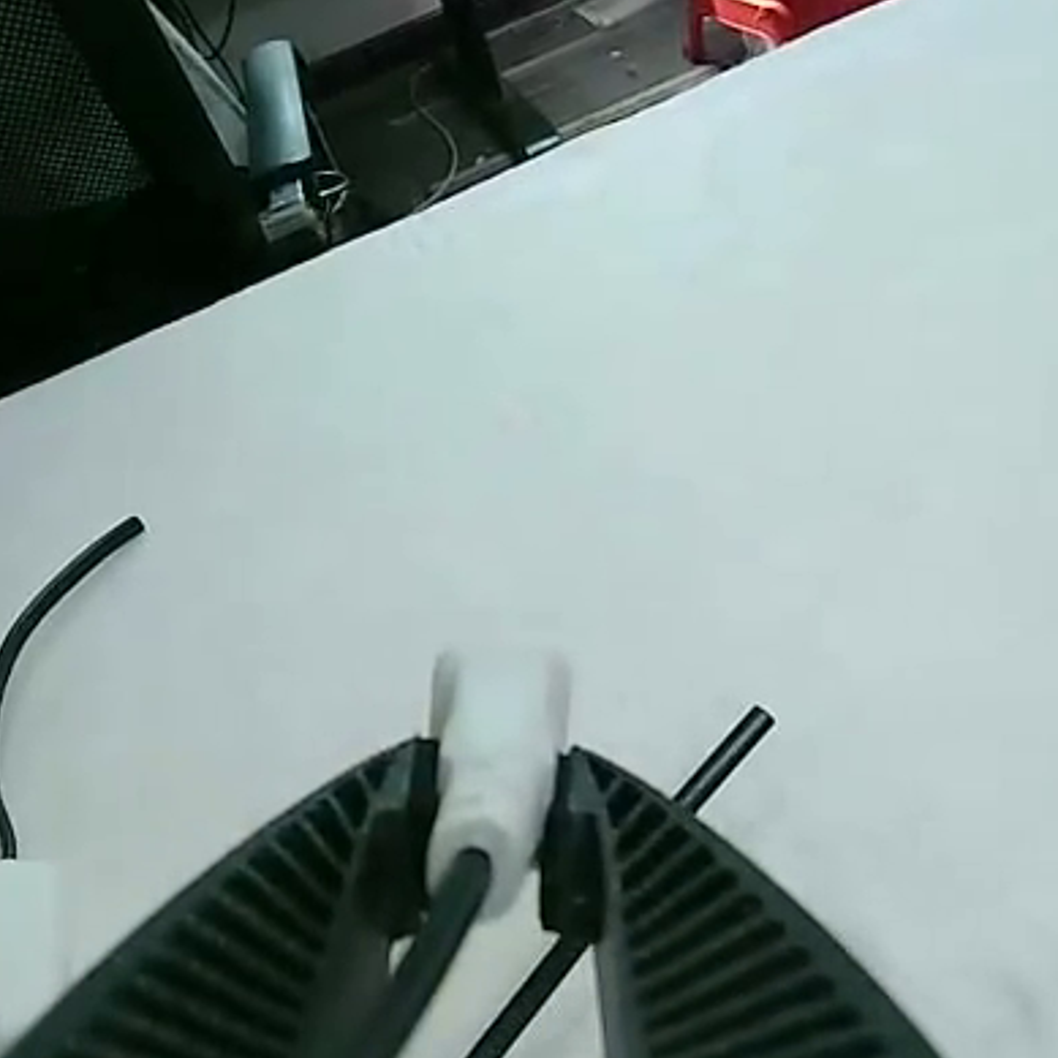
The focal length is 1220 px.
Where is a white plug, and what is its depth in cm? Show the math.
Location: (499, 795)
Edges: (440, 782), (554, 789)
Span in the image = √((554 - 440)² + (789 - 782)²) = 114 px
Physical span ≈ 1.2 cm
Distance = focal length · physical span / span in the image = 1220 · 1.2 / 114 = 12.8 cm
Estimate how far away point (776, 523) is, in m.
0.306
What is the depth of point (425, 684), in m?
0.302
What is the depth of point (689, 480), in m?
0.323
